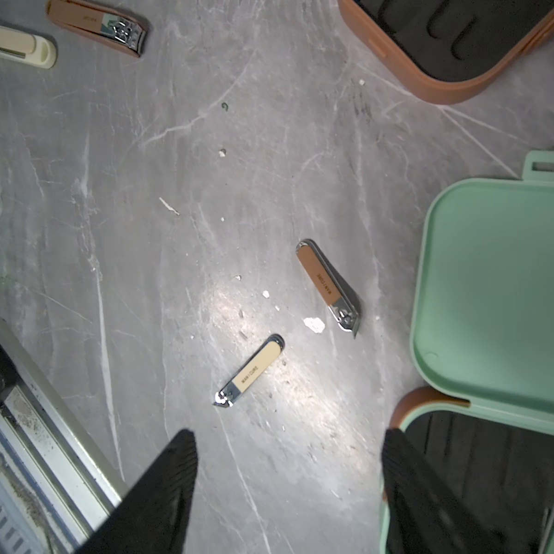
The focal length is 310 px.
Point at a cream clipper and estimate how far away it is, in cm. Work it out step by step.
Pixel: (251, 369)
Edges: (218, 406), (282, 337)
Size in the image = sqrt((282 - 218)^2 + (406 - 337)^2) = 94 px
Real size: about 6.0 cm
Depth = focal length * real size / size in the image = 310 * 6.0 / 94 = 19.8 cm
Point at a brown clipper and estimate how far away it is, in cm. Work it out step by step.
Pixel: (329, 286)
Edges: (304, 239), (357, 327)
Size in the image = sqrt((357 - 304)^2 + (327 - 239)^2) = 103 px
Real size: about 5.8 cm
Depth = focal length * real size / size in the image = 310 * 5.8 / 103 = 17.5 cm
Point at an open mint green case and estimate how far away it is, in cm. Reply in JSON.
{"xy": [541, 296], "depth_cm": 16.4}
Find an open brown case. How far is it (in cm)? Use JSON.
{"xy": [441, 91], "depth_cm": 15.6}
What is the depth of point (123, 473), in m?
0.24
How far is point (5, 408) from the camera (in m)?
0.27
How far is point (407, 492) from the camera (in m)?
0.07
